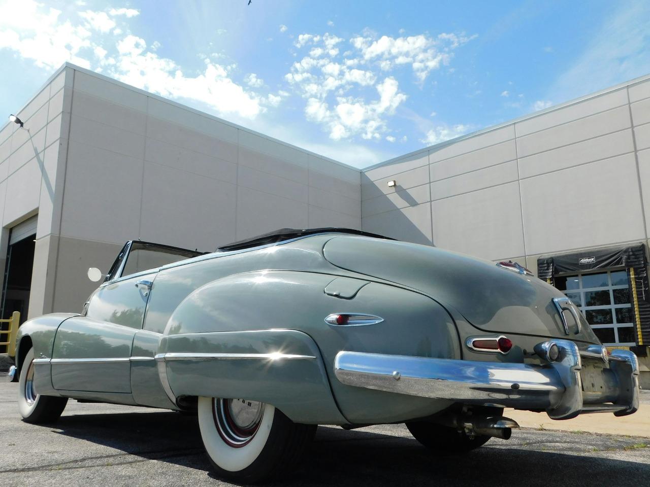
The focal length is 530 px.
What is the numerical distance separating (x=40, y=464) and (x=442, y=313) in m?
2.36

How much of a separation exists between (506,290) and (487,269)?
175 millimetres

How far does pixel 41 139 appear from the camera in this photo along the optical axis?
49.6 ft

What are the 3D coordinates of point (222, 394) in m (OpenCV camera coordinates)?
(-0.51, 0.75, 2.65)

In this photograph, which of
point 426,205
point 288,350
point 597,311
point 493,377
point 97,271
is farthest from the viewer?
point 426,205

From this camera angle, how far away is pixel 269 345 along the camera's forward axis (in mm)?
2486

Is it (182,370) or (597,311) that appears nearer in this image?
(182,370)

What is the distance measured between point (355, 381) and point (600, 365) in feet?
4.02

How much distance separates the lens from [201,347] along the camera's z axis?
2779 mm

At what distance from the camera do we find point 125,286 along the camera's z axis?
154 inches

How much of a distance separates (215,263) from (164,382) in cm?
73

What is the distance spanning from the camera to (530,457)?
340 cm

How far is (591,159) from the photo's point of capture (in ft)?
49.0

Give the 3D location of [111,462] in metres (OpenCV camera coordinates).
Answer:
(-1.20, 1.24, 3.00)

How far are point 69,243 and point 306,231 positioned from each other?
12.8 metres

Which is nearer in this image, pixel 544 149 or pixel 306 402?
pixel 306 402

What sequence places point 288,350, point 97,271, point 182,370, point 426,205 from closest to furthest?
point 288,350
point 182,370
point 97,271
point 426,205

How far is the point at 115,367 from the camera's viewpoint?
3.42 meters

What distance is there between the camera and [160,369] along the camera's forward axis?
3.03 meters

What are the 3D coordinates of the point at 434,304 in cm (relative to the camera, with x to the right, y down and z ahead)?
(46, 25, 223)

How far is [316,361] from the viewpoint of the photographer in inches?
91.7

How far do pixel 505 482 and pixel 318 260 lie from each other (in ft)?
4.76

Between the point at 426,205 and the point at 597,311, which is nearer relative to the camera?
the point at 597,311
